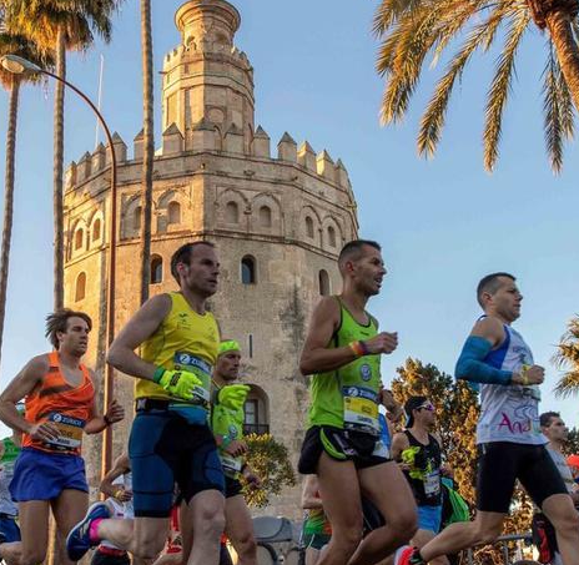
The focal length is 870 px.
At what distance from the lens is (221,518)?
446 cm

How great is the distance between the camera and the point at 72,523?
5962mm

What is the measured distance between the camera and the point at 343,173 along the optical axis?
47.8m

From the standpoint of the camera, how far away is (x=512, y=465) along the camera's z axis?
537 cm

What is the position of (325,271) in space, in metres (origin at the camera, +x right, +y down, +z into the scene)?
(1.80, -0.57, 44.28)

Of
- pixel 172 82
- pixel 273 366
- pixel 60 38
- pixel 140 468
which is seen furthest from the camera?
pixel 172 82

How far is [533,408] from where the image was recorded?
18.2 ft

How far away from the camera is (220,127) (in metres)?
45.7

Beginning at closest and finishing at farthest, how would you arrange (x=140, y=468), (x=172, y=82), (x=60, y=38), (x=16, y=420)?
(x=140, y=468) < (x=16, y=420) < (x=60, y=38) < (x=172, y=82)

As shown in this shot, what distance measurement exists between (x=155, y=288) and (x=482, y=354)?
35540 mm

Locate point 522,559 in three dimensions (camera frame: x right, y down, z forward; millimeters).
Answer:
(2685, 3203, 10118)

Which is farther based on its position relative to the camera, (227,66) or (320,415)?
(227,66)

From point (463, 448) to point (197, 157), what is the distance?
1989 cm

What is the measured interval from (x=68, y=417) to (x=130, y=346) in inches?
70.8

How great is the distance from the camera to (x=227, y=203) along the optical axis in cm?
4233

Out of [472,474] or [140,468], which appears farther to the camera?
[472,474]

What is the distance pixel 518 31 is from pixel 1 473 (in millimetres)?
11858

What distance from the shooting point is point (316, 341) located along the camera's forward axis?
194 inches

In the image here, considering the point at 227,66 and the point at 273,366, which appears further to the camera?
the point at 227,66

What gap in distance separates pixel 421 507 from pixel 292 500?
103ft

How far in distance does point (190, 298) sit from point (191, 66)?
1758 inches

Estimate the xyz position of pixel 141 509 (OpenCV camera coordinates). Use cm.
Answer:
(-79, 121, 458)

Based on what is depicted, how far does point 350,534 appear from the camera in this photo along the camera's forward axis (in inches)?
184
